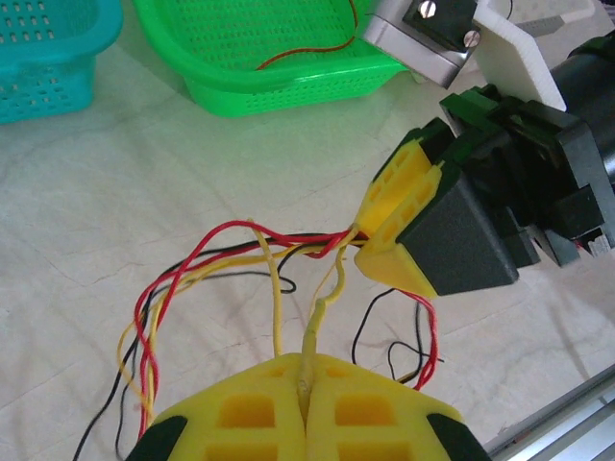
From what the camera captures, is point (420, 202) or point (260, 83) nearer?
point (420, 202)

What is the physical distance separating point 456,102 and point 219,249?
203mm

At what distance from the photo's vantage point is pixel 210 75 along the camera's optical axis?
240 millimetres

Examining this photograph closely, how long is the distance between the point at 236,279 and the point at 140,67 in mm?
209

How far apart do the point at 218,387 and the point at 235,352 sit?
0.22 m

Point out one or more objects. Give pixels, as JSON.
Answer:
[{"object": "single yellow-tan strand", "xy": [315, 317]}]

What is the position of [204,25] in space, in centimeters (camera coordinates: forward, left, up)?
(36.1, 9.4, 19.9)

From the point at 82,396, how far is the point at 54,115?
0.22m

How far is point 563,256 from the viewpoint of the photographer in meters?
0.16

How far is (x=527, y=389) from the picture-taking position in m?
0.34

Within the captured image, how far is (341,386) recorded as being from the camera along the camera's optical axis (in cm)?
7.3

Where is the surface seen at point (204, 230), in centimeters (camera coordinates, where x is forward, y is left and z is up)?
(30.7, 8.0, 0.1)

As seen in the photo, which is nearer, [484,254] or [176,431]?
[176,431]

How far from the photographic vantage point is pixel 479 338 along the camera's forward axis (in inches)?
13.63

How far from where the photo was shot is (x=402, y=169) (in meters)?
0.19

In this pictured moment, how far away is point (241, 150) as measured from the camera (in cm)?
33.8

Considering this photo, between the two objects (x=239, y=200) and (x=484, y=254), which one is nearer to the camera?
(x=484, y=254)

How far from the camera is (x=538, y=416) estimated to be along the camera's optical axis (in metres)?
0.34
